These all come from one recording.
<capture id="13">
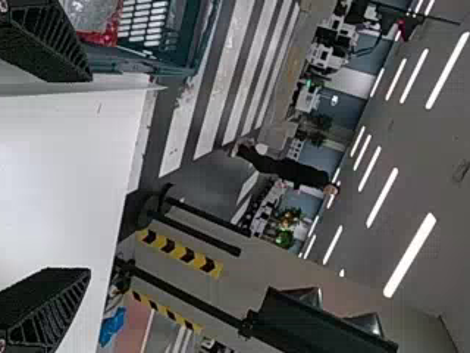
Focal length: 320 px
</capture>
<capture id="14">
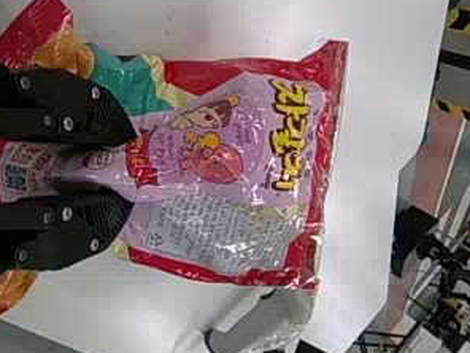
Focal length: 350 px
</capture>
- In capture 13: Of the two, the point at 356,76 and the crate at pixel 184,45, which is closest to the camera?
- The crate at pixel 184,45
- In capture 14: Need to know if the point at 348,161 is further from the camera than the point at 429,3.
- Yep
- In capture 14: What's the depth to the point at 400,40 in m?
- 0.41 m
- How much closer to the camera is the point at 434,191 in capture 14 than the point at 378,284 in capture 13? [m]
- 0.74 m
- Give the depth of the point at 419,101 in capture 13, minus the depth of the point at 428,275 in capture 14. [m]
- 1.65 m
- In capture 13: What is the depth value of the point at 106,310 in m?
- 2.61 m
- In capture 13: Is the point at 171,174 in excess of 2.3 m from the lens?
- Yep
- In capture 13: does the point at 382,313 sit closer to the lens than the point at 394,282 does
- Yep
